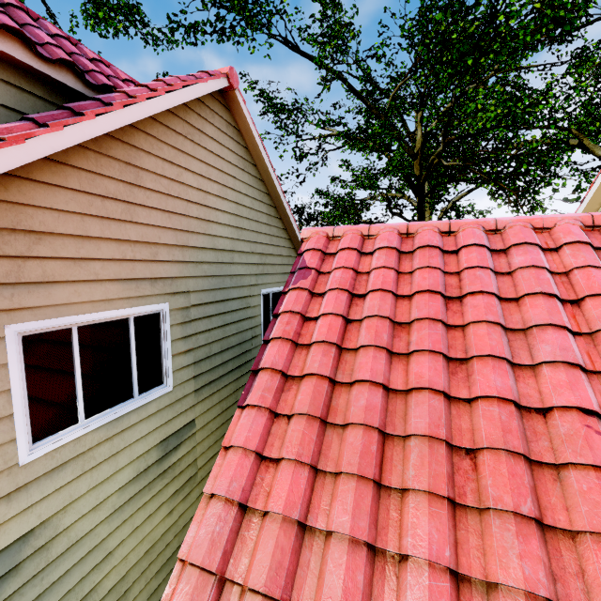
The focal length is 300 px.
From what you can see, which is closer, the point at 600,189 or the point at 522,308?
the point at 522,308

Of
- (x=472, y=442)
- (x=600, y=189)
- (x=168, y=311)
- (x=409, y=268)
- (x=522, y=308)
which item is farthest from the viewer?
(x=600, y=189)

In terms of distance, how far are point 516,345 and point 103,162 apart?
16.5 ft

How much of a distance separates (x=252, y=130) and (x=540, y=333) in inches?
241

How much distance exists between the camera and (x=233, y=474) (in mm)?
2752

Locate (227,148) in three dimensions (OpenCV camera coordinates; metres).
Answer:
(-1.44, -3.01, 5.96)

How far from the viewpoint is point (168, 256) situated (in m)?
4.62

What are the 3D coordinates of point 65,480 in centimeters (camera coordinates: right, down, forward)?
(-261, 200, 334)

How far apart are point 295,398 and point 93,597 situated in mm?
3646

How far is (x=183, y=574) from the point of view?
2.40 m

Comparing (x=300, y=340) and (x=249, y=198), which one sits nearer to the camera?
(x=300, y=340)

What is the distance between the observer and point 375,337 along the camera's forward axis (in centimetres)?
332

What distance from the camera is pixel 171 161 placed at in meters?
4.62

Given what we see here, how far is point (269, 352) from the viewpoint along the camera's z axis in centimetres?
358

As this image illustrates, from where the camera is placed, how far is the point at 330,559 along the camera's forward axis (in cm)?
222

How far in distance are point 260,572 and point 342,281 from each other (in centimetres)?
303

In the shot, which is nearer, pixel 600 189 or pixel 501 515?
pixel 501 515

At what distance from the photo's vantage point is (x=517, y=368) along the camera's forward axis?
9.35ft

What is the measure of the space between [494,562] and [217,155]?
646 cm

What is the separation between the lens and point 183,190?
487cm

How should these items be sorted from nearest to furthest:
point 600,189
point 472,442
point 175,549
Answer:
1. point 472,442
2. point 175,549
3. point 600,189

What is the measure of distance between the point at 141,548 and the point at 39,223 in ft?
15.0

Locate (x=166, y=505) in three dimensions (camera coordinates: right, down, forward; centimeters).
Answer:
(-213, 326, 477)
